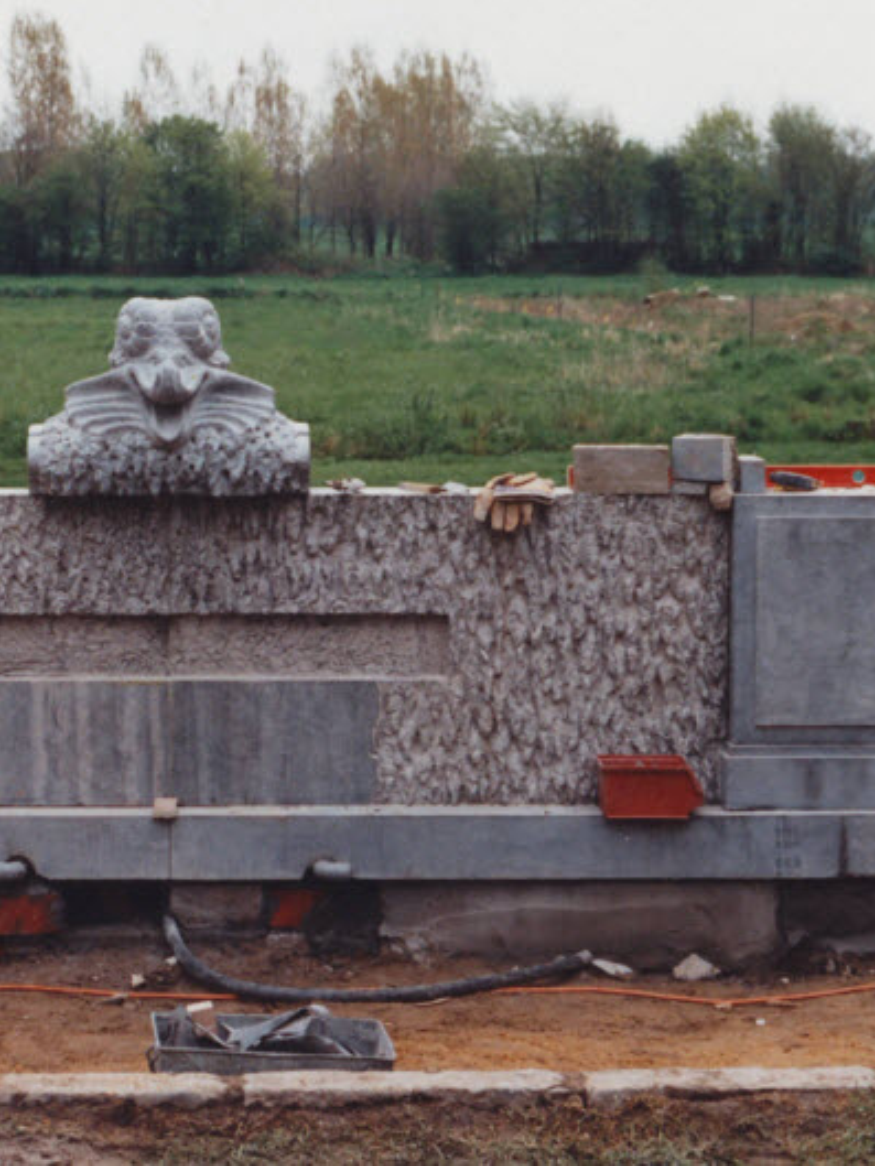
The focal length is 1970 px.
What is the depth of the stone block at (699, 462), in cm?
580.5
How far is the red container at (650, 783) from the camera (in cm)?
588.7
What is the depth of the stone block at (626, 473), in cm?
590.6
